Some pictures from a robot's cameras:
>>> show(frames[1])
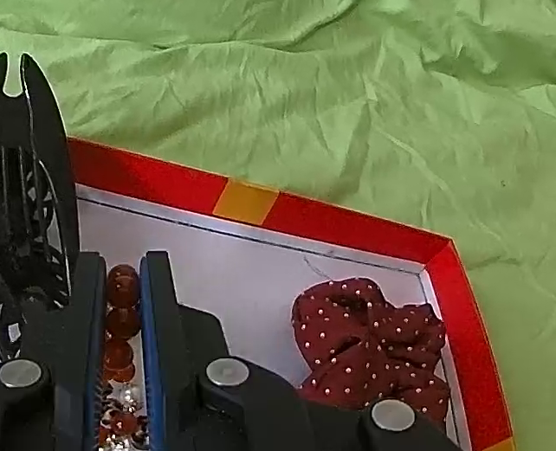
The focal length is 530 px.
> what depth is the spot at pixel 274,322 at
22.6 centimeters
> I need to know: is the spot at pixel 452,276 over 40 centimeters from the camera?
no
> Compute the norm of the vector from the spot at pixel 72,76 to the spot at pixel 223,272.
13.6 centimeters
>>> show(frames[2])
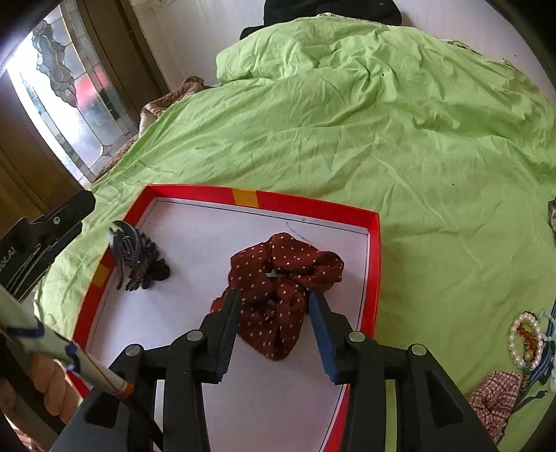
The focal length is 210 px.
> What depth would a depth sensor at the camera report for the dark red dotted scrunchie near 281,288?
14.0 centimeters
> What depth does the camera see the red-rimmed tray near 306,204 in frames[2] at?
18.5 centimeters
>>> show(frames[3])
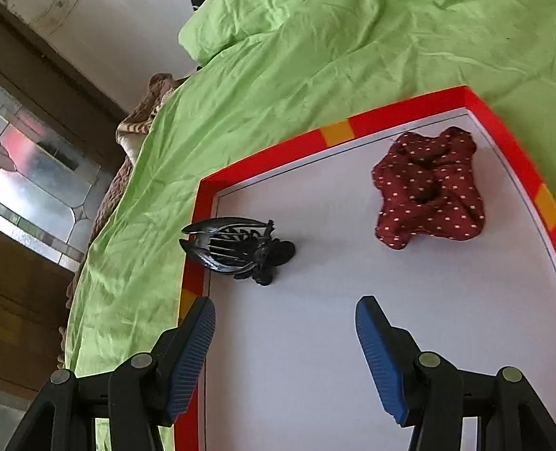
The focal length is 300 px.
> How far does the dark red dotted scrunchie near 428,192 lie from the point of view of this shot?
16.2 centimeters
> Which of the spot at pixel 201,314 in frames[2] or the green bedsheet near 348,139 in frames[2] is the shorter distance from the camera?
the spot at pixel 201,314 in frames[2]
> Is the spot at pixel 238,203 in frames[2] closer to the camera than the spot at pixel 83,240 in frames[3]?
yes
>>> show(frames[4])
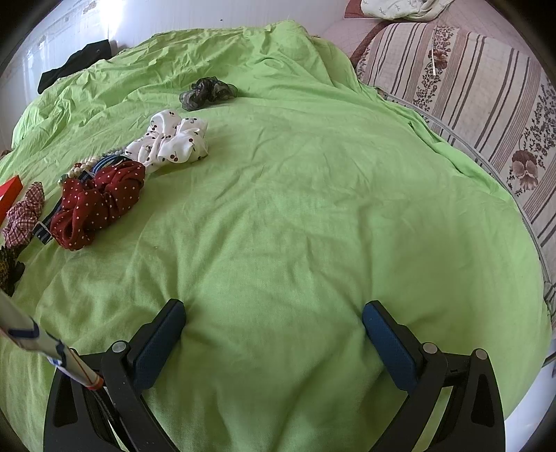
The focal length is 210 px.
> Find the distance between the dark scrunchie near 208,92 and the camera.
30.2 centimeters
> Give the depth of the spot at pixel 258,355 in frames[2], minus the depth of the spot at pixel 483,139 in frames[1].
-27.5 centimeters
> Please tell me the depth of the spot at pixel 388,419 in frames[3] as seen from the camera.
13.1 centimeters
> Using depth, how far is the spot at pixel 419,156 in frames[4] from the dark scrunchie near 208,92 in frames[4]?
36.2 centimeters
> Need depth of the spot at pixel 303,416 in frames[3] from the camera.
15.6 centimeters
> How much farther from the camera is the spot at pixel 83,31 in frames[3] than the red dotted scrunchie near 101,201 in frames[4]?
57.9 centimeters
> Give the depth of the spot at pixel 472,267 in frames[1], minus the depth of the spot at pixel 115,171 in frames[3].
-58.4 centimeters
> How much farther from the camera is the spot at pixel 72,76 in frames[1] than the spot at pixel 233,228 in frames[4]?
12.5 centimeters
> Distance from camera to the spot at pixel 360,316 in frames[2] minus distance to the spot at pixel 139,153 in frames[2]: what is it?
-20.3 centimeters
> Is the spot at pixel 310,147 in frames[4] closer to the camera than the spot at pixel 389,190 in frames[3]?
no
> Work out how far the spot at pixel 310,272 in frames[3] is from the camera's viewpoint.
20.6 centimeters
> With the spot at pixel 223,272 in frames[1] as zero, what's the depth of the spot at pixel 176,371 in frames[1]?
-14.5 centimeters
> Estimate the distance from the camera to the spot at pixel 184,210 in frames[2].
23.1 centimeters
